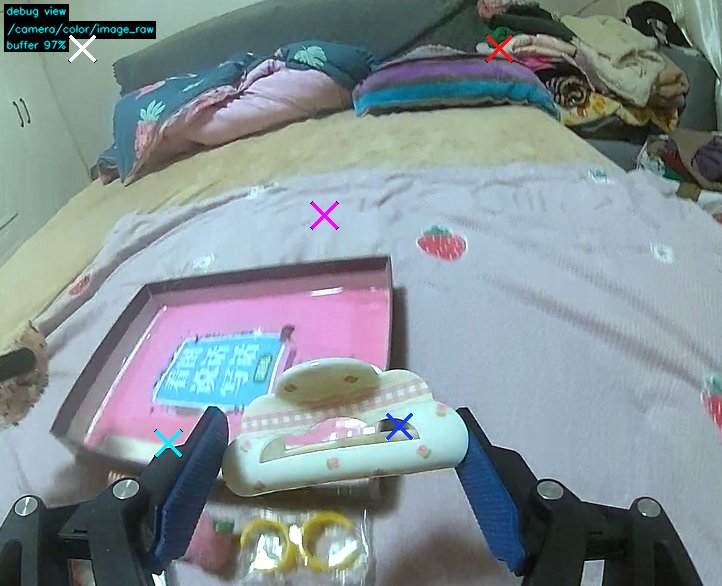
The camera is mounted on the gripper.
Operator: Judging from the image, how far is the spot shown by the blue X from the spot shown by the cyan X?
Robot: about 25.4cm
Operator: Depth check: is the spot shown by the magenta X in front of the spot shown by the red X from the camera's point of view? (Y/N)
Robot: Y
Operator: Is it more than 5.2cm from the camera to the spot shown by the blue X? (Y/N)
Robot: Y
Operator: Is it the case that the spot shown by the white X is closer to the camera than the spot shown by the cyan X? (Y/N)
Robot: N
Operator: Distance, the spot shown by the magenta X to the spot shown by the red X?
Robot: about 134.3cm
